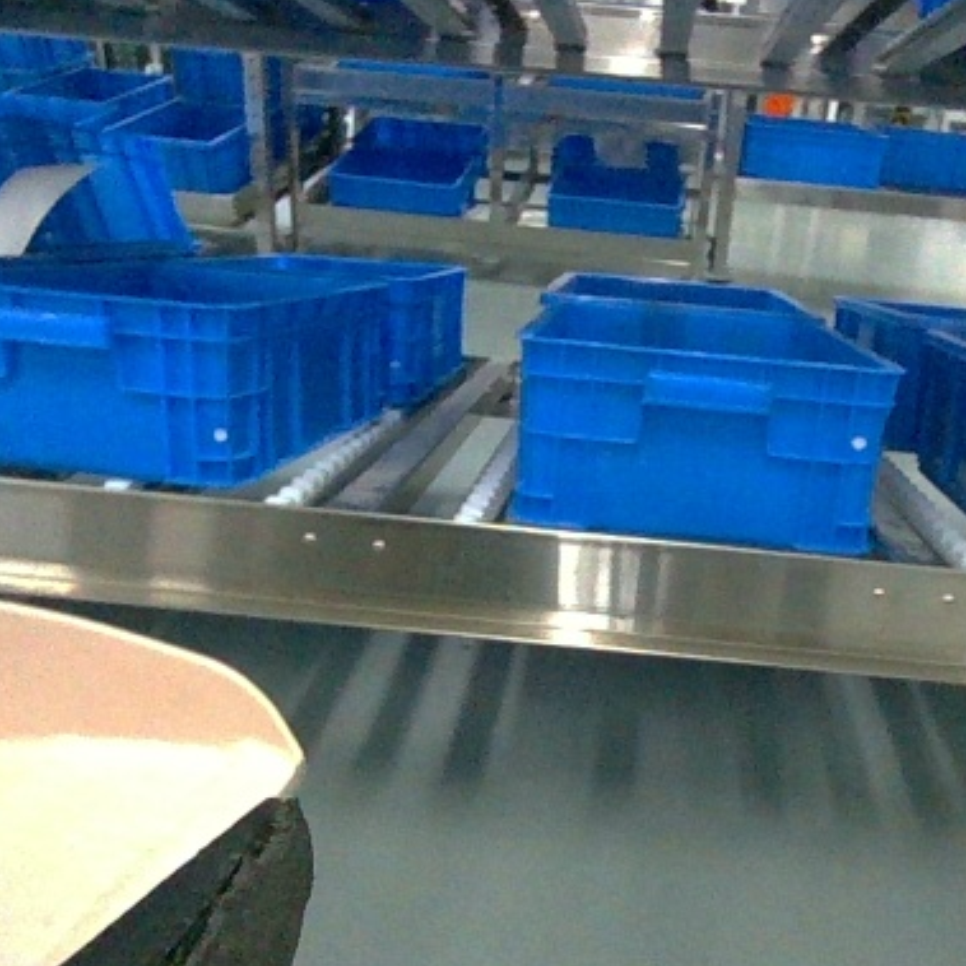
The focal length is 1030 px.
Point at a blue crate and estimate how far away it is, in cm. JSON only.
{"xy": [676, 421], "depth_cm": 84.6}
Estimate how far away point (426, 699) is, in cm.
131.8
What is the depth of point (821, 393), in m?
0.830
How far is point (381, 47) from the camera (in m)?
1.427
